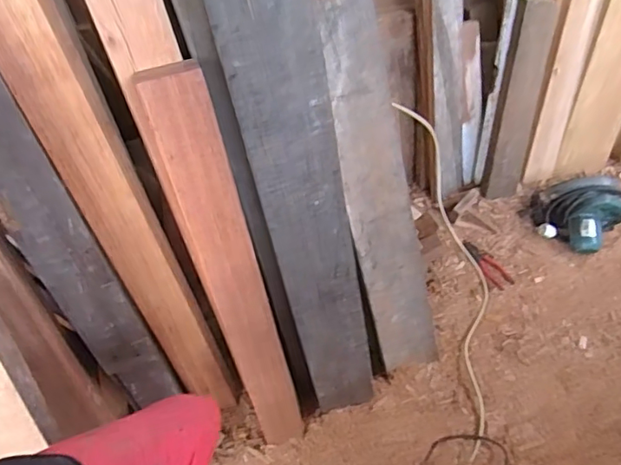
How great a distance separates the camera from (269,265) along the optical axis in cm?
109.7

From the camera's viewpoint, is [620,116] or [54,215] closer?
[54,215]

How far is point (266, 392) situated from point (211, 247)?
46.7 cm

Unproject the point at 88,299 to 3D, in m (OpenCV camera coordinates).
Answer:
(-0.445, 0.135, 1.078)

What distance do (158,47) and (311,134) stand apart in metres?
0.266

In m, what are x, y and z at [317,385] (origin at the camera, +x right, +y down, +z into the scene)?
(0.016, 0.379, 1.333)

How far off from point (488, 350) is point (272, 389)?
0.608 metres

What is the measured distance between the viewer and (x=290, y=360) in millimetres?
1273

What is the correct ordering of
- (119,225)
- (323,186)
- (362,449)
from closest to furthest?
1. (323,186)
2. (119,225)
3. (362,449)

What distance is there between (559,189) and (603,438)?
27.74 inches

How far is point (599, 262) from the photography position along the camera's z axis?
1.613 m

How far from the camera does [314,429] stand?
137.2 centimetres

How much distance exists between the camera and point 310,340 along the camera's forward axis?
1.208m

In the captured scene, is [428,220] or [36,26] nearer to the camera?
[36,26]

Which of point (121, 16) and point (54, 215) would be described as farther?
point (54, 215)

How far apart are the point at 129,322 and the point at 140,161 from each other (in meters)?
0.577

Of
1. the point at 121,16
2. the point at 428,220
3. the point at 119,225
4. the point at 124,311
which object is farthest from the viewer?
the point at 428,220

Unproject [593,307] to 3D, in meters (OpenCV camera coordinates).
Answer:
(0.801, 0.212, 1.523)

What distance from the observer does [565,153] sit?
1.755m

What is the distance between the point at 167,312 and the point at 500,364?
87.9 centimetres

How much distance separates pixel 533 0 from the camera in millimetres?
1487

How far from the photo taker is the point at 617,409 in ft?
4.552

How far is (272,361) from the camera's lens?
1206 millimetres
